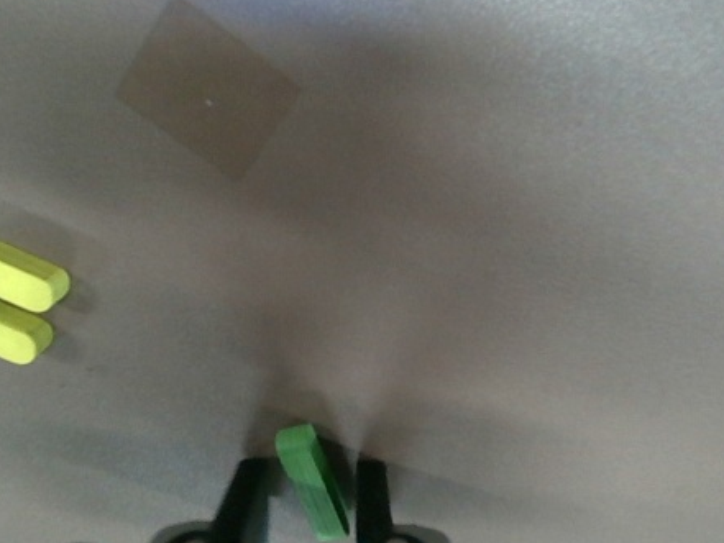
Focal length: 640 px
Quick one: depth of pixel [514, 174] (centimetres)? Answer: 12.8 centimetres
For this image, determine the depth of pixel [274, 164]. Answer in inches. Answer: 5.1 inches
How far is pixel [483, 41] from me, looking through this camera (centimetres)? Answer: 11.9 centimetres
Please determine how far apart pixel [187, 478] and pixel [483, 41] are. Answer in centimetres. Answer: 12.4 centimetres
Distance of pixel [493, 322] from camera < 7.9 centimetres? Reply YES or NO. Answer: NO
